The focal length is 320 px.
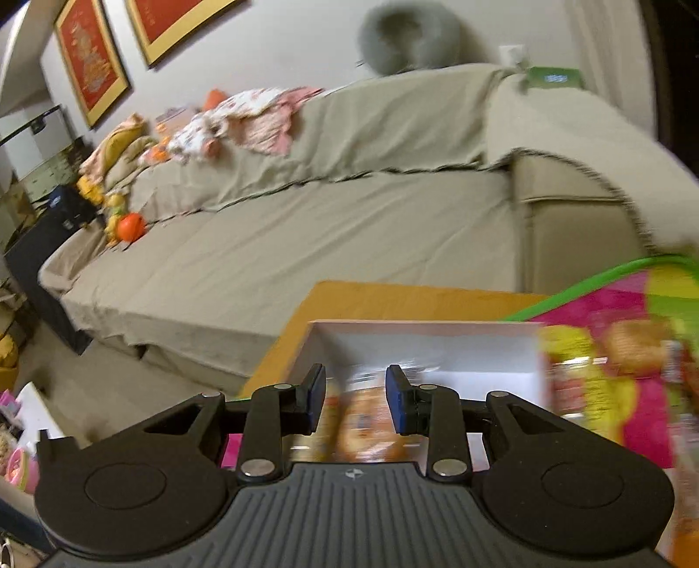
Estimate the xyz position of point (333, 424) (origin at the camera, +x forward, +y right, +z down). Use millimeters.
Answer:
(239, -16, 101)

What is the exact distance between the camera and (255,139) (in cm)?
95.1

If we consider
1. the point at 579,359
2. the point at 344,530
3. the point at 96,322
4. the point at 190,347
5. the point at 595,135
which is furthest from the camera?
the point at 96,322

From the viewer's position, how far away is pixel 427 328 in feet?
0.80

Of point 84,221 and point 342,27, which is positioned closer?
point 342,27

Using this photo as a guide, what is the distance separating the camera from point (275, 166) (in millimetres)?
1006

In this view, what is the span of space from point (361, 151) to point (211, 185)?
2.162 feet

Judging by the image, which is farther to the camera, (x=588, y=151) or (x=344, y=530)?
(x=588, y=151)

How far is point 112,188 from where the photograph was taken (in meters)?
1.37

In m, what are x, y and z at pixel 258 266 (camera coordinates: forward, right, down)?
(0.680, -0.206, -0.059)

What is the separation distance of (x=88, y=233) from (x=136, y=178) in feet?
1.74

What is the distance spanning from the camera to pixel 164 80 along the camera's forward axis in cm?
111.2

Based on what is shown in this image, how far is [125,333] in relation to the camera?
0.93 m

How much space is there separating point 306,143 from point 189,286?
1.801 ft

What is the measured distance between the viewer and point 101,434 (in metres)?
1.00

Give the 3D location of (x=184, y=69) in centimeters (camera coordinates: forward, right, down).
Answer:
(105.5, -76.5, -100.8)

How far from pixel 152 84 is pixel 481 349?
179.7 centimetres

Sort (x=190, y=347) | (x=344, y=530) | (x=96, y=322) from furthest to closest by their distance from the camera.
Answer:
1. (x=96, y=322)
2. (x=190, y=347)
3. (x=344, y=530)

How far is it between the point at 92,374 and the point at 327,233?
5.427 ft

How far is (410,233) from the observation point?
0.60 meters

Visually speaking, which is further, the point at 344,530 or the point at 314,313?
the point at 314,313

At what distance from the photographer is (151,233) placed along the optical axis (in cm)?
123.9

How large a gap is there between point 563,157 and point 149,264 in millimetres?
1165
